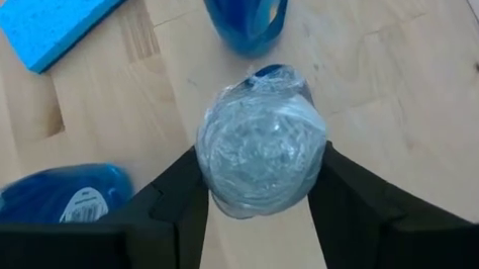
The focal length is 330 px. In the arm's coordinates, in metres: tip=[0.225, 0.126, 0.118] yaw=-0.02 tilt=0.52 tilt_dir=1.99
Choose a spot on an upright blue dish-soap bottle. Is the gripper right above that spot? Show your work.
Upright blue dish-soap bottle: at (261, 150)
Where the gripper would land: (253, 154)
Offset right in the image ≈ 0.006 m
Offset up in the image ≈ 0.002 m
Image right, in the arm's axes = (cos(yaw), sin(yaw)) = (cos(-0.02), sin(-0.02)) = (1.000, -0.020)
Image up, in the arm's axes = (-sin(yaw), cos(yaw)) = (0.020, 1.000)
Move = offset right × image right + offset up × image up = 0.006 × (1.000, -0.020) + 0.002 × (0.020, 1.000) = (0.006, 0.002) m
New position = tip + move = (0.225, 0.126) + (0.006, 0.002) = (0.231, 0.128) m
Distance to move = √(0.006² + 0.002²) = 0.006 m
Lined up (within 0.02 m)? 0.006 < 0.02, so yes
